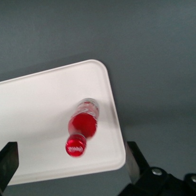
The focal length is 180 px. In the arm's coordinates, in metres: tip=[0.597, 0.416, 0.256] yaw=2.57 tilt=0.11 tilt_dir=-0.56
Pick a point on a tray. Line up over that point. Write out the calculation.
Tray: at (23, 115)
Going straight down, the gripper lands at: (90, 90)
Error right in the image ≈ -0.161 m
Error up in the image ≈ -0.060 m
Image right, in the arm's axes = (cos(yaw), sin(yaw)) = (cos(2.57), sin(2.57)) = (-0.841, 0.541)
Image up, in the arm's axes = (-sin(yaw), cos(yaw)) = (-0.541, -0.841)
Move = error right · image right + error up · image up = -0.161 · (-0.841, 0.541) + (-0.060) · (-0.541, -0.841) = (0.168, -0.037) m
New position = tip + move = (0.597, 0.416) + (0.168, -0.037) = (0.765, 0.379) m
Distance to move = √(0.168² + (-0.037)²) = 0.172 m
Lined up before the move (within 0.02 m)? 0.172 ≥ 0.02, so no
